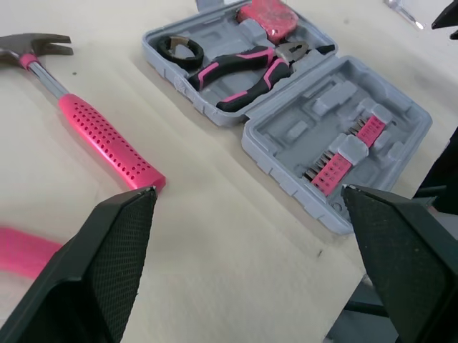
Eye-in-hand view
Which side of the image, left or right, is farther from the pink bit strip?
left
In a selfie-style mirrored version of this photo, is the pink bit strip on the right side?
no
